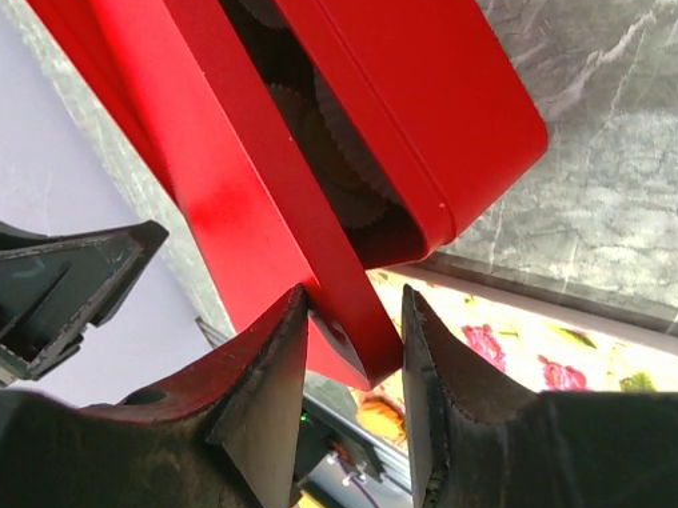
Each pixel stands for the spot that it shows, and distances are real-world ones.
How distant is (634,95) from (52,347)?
283 mm

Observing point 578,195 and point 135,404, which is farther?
point 578,195

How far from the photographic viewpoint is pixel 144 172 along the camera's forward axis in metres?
0.56

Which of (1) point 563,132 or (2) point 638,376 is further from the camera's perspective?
(2) point 638,376

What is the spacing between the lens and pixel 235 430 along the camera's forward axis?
0.07 metres

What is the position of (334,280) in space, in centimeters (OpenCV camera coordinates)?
(-0.1, 0.6, 12.5)

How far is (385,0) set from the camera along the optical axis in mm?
134

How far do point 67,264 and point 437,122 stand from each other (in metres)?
0.23

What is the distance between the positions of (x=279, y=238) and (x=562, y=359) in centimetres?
16.0

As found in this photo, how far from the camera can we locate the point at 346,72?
0.426 ft

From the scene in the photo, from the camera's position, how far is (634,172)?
159mm

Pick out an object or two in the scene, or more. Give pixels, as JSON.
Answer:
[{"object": "lid", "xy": [204, 184]}]

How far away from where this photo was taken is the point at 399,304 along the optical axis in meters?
0.32

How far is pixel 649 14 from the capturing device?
130mm

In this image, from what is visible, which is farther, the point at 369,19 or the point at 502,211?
the point at 502,211

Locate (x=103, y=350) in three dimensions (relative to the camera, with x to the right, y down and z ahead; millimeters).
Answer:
(-328, 134, 757)

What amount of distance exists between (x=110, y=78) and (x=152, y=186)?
33.9cm

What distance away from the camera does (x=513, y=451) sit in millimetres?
34
